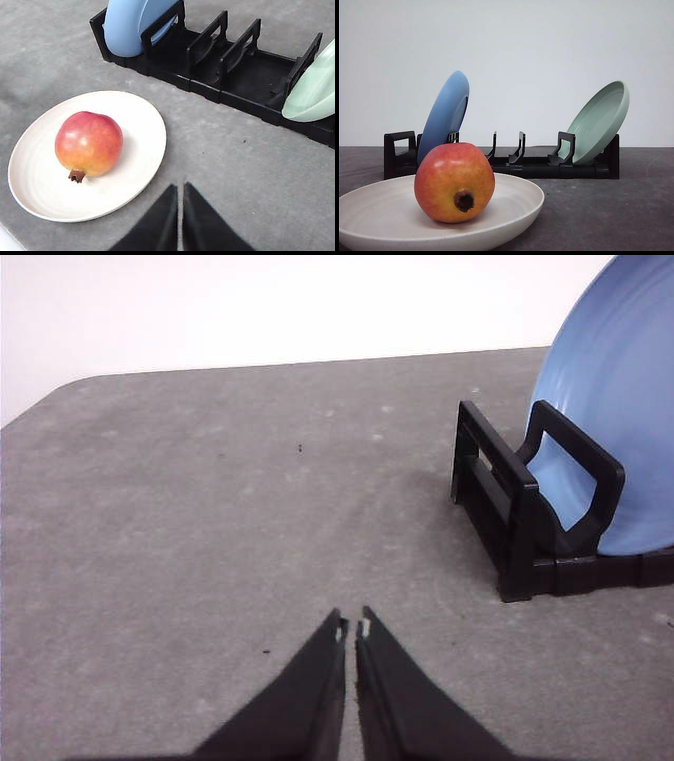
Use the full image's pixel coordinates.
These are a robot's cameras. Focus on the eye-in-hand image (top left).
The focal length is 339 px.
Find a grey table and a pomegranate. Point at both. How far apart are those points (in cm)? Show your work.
Grey table: pixel (270, 183), depth ≈ 39.0 cm
Pomegranate: pixel (89, 144), depth ≈ 37.7 cm
Difference across the image ≈ 21.0 cm
Depth difference = 39.0 − 37.7 = 1.3 cm
Straight-line distance = √(difference across the image² + depth difference²) = √(21.0² + 1.3²) = 21.0 cm
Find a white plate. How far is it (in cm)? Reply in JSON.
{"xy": [136, 126], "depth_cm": 46.9}
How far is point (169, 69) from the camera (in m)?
0.518
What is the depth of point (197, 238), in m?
0.085
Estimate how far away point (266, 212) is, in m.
0.368
